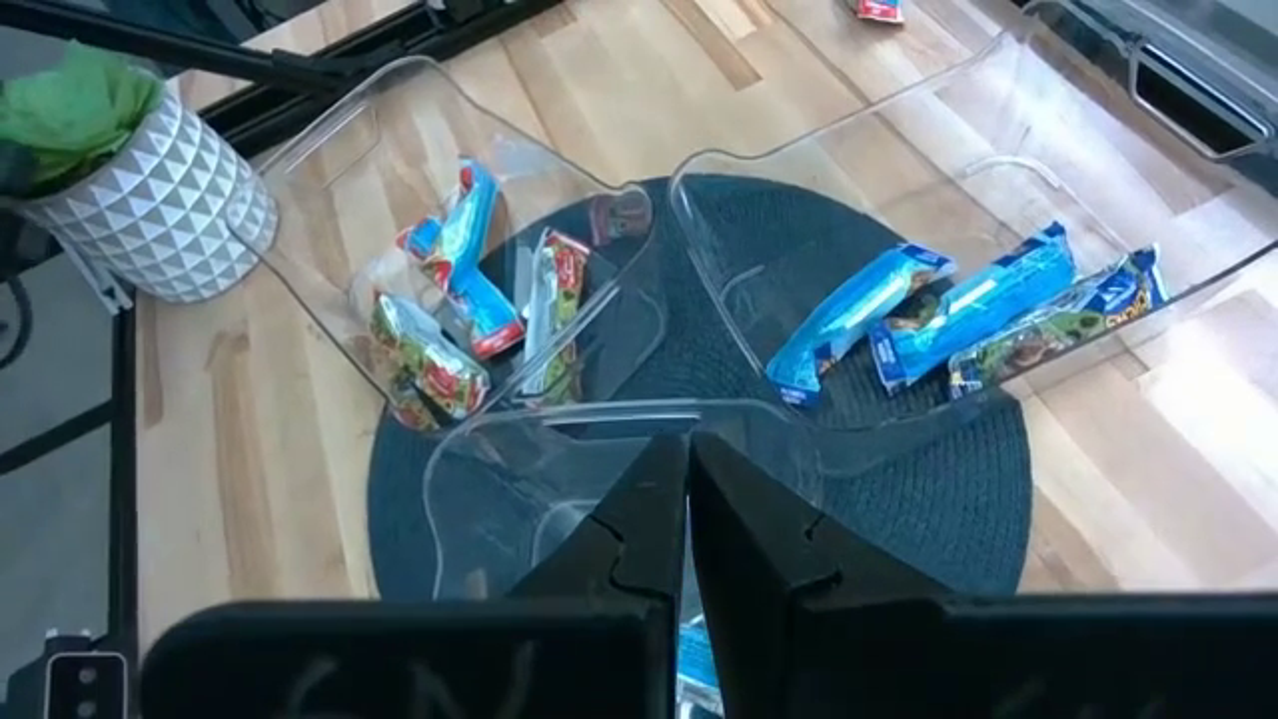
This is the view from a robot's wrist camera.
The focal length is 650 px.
Would you mind estimating how wide the stray blue-wrapped granola bar at (1115,296) is? 2.6 cm.
What's the camera depth reading for the stray blue-wrapped granola bar at (1115,296)? 33.3 cm.
